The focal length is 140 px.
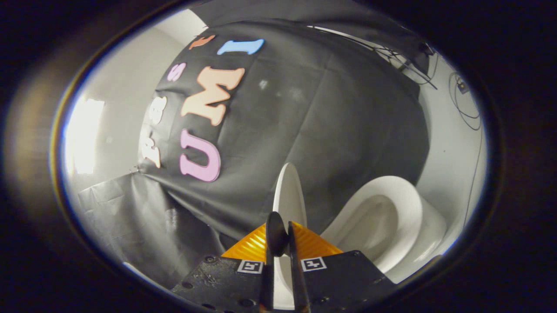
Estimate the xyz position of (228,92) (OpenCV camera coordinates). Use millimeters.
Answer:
(-244, -346, 528)

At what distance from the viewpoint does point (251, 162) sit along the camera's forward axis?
57.2 centimetres

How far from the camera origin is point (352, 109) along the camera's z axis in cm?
42.8

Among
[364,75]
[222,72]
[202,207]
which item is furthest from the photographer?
[202,207]

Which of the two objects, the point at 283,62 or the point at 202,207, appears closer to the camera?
the point at 283,62

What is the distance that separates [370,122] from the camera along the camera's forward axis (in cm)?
42.3

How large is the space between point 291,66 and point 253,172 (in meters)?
0.535

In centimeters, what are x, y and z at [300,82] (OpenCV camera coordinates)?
(6.8, -33.4, 45.1)

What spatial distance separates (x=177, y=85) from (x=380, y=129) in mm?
1181

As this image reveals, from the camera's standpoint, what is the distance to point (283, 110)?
1.620 ft

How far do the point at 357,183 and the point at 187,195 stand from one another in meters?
0.879

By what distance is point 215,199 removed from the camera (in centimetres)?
66.1

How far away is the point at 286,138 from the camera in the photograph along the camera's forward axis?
0.514 meters

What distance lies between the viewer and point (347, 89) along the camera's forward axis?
0.411m

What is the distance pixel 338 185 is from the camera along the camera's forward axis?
50.4cm

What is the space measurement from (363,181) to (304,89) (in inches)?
18.30

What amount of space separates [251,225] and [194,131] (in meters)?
0.626

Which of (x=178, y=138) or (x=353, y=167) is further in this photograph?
(x=178, y=138)

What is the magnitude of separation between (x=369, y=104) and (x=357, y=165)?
0.274 metres

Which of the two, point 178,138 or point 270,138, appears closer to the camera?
point 270,138

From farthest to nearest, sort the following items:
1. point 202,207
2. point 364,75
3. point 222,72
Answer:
1. point 202,207
2. point 222,72
3. point 364,75

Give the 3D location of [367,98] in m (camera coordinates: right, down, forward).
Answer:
(0.318, -0.261, 0.402)

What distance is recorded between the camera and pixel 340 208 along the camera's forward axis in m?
0.524
